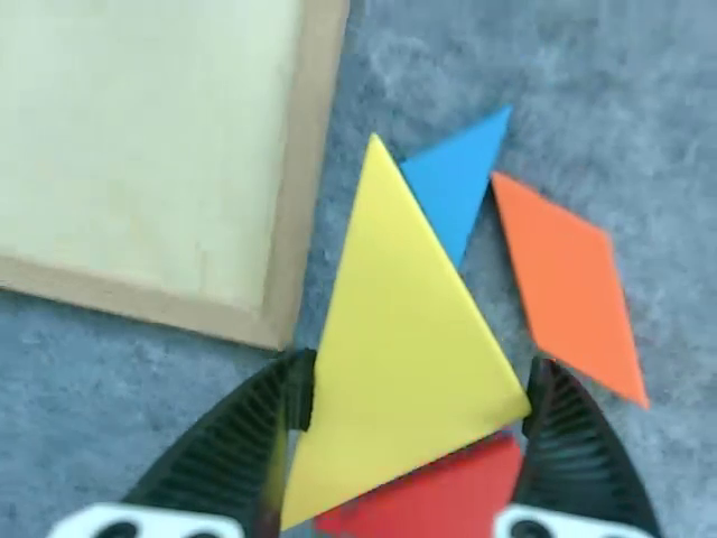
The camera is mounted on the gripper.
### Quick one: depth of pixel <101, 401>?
16.4 cm

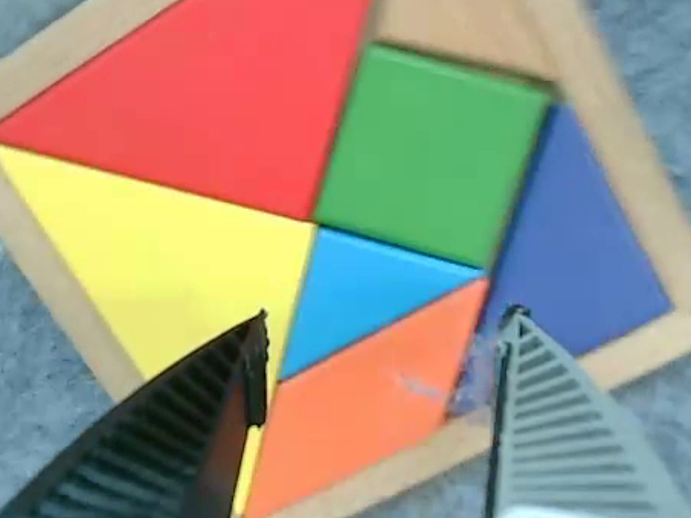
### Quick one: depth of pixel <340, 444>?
14.7 cm

